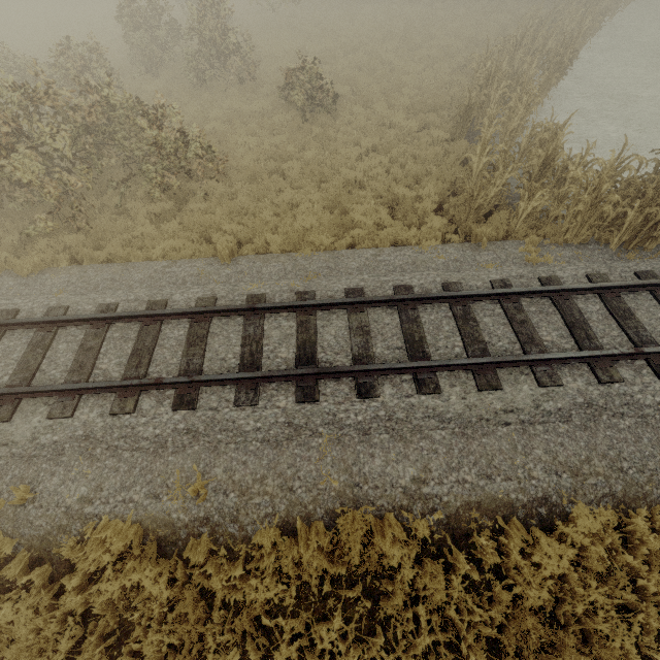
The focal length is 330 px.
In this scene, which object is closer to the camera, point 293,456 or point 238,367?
point 293,456

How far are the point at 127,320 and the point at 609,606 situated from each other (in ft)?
28.3

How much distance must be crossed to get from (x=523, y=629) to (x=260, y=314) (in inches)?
239

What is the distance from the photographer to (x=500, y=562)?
4719 millimetres

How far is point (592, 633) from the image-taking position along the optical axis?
13.6 feet

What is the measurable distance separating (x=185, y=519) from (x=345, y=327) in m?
4.07

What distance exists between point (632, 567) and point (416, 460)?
319 centimetres

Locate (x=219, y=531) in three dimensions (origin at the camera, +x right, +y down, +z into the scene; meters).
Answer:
(-1.63, 2.97, 4.86)

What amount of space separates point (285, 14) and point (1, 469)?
26632mm

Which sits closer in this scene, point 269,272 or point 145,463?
point 145,463

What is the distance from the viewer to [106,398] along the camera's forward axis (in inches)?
225

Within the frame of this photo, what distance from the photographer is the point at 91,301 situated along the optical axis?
277 inches

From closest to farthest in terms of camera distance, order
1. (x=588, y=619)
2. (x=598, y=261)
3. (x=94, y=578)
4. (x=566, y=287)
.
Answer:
(x=588, y=619)
(x=94, y=578)
(x=566, y=287)
(x=598, y=261)

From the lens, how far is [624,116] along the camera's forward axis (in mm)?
13258

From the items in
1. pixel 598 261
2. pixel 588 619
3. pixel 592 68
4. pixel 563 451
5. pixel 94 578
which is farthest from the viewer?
pixel 592 68

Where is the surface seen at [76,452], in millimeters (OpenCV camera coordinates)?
(-4082, 1970, 5320)

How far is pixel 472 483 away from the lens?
195 inches

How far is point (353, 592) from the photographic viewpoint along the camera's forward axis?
447 centimetres

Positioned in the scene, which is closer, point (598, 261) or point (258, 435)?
point (258, 435)

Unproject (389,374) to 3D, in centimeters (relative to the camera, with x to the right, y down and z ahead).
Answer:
(105, 79, 584)

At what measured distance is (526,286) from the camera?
22.9 feet

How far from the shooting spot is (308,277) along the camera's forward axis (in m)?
7.33

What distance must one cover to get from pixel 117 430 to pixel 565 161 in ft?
37.0
